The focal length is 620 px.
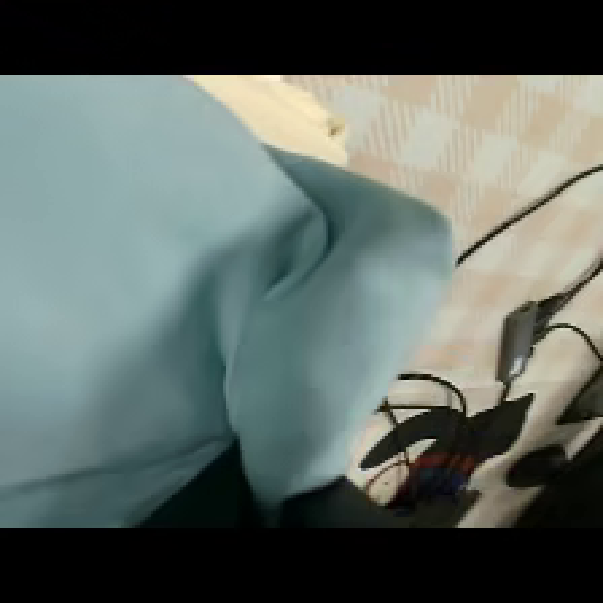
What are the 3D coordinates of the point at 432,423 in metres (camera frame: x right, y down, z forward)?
(0.180, 0.093, 0.652)

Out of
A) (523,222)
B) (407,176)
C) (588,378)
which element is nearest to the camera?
(407,176)

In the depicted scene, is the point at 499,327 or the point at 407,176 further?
the point at 499,327

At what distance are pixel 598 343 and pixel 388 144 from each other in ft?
1.58

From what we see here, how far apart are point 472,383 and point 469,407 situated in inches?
1.73

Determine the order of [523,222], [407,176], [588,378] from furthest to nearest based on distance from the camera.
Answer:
[588,378], [523,222], [407,176]

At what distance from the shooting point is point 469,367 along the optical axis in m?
0.62

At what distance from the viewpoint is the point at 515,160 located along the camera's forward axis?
48.2cm

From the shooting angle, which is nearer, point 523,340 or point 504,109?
point 504,109

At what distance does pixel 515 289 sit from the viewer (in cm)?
58.3

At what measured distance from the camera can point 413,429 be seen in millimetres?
638

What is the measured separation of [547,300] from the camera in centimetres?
62.3

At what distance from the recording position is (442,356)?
1.899 feet

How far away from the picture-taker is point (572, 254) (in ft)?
1.96

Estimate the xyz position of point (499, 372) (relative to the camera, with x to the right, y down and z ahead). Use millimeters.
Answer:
(254, 40, 660)

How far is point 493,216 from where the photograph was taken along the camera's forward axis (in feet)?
1.66

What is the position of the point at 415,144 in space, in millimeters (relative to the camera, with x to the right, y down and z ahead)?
(105, -130, 419)

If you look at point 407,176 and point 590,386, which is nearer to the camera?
point 407,176

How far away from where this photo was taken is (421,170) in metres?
0.43

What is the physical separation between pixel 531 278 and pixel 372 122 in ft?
0.92

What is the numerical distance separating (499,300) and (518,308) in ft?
0.13

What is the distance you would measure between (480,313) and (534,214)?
3.90 inches

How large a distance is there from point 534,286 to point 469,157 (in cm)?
20.0
